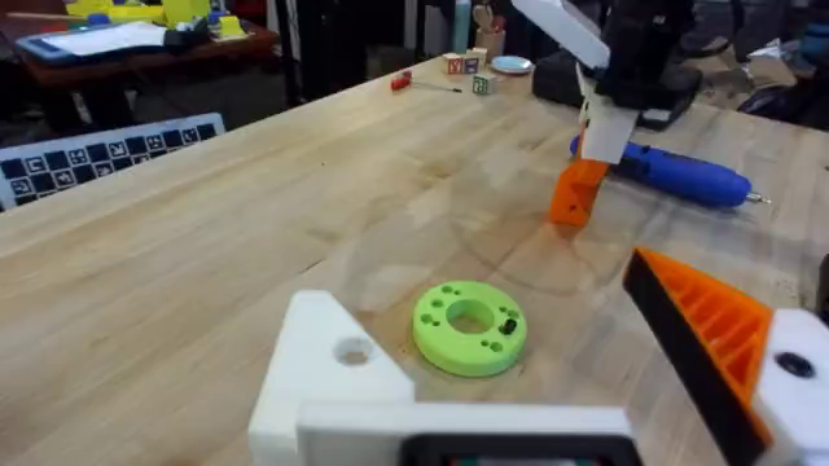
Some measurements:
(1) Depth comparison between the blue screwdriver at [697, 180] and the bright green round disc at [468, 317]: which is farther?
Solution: Looking at the blue screwdriver at [697, 180] and the bright green round disc at [468, 317], the one further back is the blue screwdriver.
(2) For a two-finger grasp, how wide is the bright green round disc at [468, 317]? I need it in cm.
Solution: A gripper closing on the bright green round disc at [468, 317] needs an opening of about 8.6 cm.
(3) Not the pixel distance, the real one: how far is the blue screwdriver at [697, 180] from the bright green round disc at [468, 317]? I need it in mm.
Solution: Measured in 3D, the distance from the blue screwdriver at [697, 180] to the bright green round disc at [468, 317] is 341 mm.
